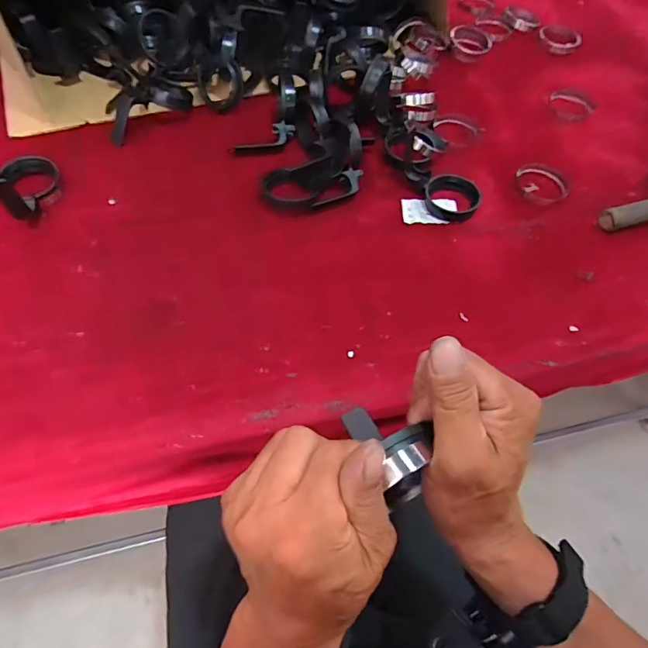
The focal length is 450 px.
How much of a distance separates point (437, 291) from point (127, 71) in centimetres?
52.6

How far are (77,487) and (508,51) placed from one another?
0.87 meters

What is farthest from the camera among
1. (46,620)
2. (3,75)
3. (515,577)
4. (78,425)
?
(46,620)

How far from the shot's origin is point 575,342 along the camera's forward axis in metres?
0.49

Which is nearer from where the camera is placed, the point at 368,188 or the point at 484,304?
the point at 484,304

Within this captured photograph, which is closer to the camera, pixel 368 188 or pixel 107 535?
pixel 368 188

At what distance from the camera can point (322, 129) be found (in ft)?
1.89

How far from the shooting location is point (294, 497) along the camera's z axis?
21.9 centimetres

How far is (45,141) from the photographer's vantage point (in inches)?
23.43

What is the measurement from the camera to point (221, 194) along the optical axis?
21.66 inches

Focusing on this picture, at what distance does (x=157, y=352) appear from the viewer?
45.2 centimetres

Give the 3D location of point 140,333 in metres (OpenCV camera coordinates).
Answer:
(-0.185, 0.010, 0.457)

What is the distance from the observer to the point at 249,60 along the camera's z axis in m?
0.70

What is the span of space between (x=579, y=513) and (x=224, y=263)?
1090 mm

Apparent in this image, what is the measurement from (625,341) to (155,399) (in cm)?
49.4

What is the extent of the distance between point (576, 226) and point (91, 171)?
1.997 feet

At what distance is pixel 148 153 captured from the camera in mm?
586

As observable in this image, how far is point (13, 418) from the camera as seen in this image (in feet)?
1.33

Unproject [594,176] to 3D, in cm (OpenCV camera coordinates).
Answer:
(36.3, -19.8, 60.6)

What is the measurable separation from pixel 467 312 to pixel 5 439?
0.47 meters

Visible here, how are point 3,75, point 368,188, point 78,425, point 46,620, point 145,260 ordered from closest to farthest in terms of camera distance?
point 78,425
point 145,260
point 368,188
point 3,75
point 46,620

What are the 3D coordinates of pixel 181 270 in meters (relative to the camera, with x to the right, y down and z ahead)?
(-0.156, -0.058, 0.496)

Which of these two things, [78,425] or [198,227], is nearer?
[78,425]
